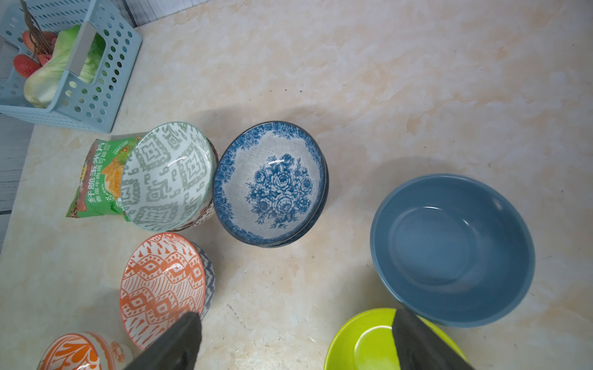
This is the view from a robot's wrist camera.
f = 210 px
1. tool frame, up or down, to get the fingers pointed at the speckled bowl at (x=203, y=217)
It's down in the gripper's frame.
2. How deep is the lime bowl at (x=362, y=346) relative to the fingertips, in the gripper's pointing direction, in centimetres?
Estimated 5.5cm.
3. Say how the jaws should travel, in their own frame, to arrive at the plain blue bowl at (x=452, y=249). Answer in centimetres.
It's 15.0cm right, 4.6cm down and 9.4cm forward.
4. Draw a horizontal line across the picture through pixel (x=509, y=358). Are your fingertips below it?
Nope.
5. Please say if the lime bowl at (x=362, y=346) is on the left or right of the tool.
Easy: right.
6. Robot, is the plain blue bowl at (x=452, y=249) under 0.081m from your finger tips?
nope
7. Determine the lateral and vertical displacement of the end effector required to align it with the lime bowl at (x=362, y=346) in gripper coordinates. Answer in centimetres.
Move 6.5cm right and 12.4cm down.
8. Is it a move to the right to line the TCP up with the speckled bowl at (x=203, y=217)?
nope
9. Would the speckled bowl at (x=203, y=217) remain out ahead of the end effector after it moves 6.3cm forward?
yep
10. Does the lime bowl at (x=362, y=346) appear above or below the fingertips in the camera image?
The lime bowl at (x=362, y=346) appears below the fingertips in the camera image.
